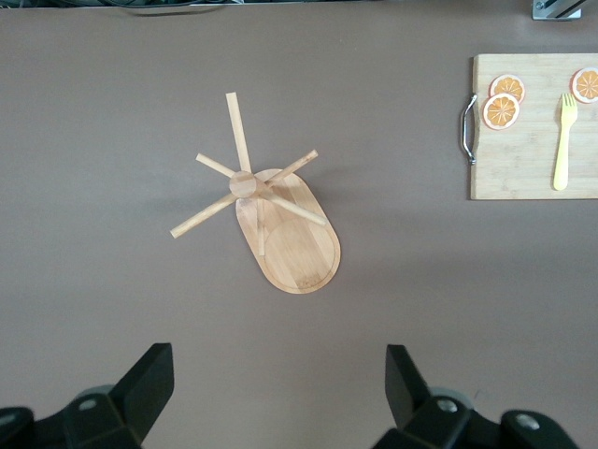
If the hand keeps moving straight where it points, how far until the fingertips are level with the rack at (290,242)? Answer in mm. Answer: Approximately 449 millimeters
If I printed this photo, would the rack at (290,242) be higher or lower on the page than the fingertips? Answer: Higher
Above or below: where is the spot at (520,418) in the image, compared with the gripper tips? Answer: Below
